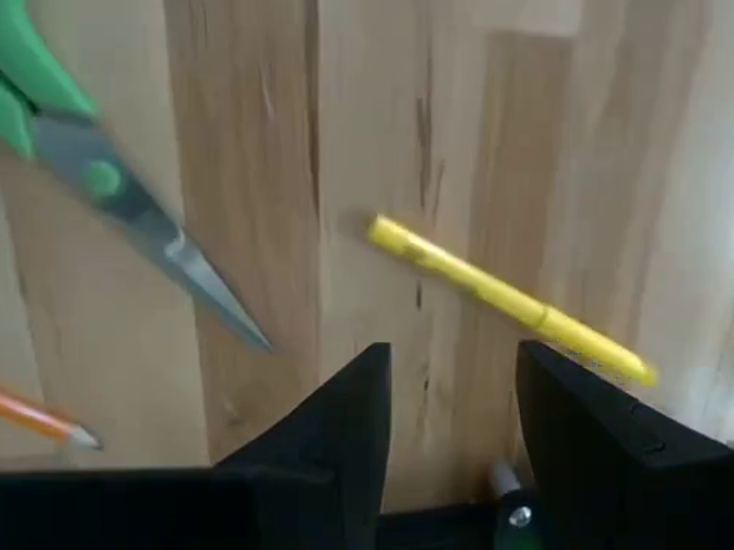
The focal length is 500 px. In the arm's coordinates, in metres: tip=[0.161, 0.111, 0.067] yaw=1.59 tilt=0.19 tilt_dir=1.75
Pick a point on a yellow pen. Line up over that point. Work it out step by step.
Yellow pen: at (511, 298)
Where the gripper would land: (395, 263)
Offset right in the picture ≈ 0.044 m
Offset up in the picture ≈ -0.015 m
Picture right, in the arm's axes = (cos(yaw), sin(yaw)) = (cos(1.59), sin(1.59)) = (-0.019, 1.000)
Picture up, in the arm's axes = (-sin(yaw), cos(yaw)) = (-1.000, -0.019)
Move = offset right · picture right + offset up · picture up = 0.044 · (-0.019, 1.000) + (-0.015) · (-1.000, -0.019) = (0.014, 0.044) m
Target = tip + move = (0.161, 0.111) + (0.014, 0.044) = (0.175, 0.155) m
Distance to move = √(0.014² + 0.044²) = 0.046 m
Lined up already (within 0.02 m)? 0.046 ≥ 0.02, so no
